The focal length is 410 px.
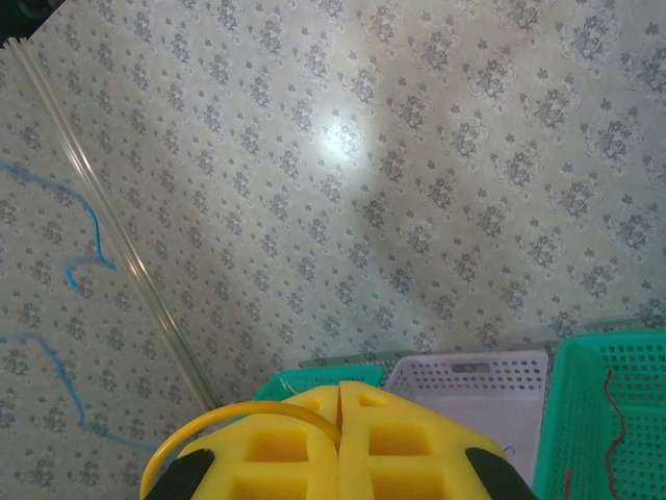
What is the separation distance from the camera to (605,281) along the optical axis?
58.9 centimetres

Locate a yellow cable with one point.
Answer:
(260,407)

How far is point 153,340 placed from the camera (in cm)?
96.6

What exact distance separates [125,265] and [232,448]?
1000 millimetres

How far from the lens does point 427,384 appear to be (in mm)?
743

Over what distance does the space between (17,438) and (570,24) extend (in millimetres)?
1059

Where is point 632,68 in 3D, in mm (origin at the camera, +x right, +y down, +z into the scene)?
(360, -220, 487)

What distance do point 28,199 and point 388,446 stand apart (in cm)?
97.0

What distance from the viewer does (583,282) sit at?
1.969 ft

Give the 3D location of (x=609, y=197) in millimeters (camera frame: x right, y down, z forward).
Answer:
(373, -72, 546)

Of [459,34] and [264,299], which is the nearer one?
[459,34]

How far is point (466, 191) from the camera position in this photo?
0.617 m

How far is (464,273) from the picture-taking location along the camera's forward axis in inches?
26.28

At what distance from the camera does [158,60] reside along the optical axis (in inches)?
29.28

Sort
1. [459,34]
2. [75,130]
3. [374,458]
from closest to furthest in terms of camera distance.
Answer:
[374,458] < [459,34] < [75,130]

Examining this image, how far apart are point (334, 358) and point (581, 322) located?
1.497 feet

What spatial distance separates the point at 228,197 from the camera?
0.797m

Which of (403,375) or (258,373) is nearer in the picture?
(403,375)
